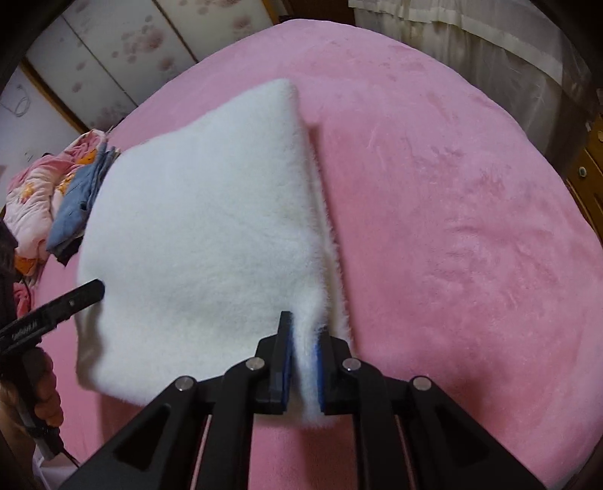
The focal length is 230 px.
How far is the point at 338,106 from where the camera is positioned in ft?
0.670

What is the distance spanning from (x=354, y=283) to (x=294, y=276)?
3.6cm

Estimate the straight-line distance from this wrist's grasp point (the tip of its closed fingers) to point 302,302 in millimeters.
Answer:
12

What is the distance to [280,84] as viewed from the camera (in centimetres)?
17.6

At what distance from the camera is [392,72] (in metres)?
0.218

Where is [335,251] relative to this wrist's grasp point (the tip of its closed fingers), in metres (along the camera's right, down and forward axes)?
(0.020, -0.041, 0.016)

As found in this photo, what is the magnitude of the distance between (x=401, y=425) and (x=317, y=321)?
6.8cm

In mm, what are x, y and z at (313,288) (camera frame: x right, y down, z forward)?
(6, 17, 132)

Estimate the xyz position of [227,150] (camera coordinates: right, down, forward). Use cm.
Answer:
(-6.6, -9.6, 18.2)

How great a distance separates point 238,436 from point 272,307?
0.091 metres

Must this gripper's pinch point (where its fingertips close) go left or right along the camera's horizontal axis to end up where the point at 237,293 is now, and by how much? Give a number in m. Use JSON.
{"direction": "left", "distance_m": 0.042}

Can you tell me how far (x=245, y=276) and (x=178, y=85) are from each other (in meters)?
1.055

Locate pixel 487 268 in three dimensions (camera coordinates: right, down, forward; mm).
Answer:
(115, 6, 111)

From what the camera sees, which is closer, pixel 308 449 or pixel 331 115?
pixel 308 449

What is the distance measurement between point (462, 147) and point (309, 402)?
21.1cm

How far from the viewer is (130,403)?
142 mm

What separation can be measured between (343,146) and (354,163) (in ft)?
0.077

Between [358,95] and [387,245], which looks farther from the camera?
[358,95]

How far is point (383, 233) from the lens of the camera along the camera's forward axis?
141 millimetres

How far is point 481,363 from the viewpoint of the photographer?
3.65 inches

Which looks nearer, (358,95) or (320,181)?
(320,181)

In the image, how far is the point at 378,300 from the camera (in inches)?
5.02

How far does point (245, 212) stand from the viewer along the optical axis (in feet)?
0.536

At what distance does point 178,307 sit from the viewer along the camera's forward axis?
0.154 meters

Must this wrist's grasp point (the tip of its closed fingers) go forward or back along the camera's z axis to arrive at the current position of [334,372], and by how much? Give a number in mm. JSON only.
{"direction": "back", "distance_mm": 50}

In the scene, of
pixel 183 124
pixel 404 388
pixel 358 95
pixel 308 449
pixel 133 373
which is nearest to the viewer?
pixel 404 388

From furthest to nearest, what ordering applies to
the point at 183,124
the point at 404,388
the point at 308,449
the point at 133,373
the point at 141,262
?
the point at 183,124 > the point at 141,262 > the point at 133,373 > the point at 308,449 > the point at 404,388
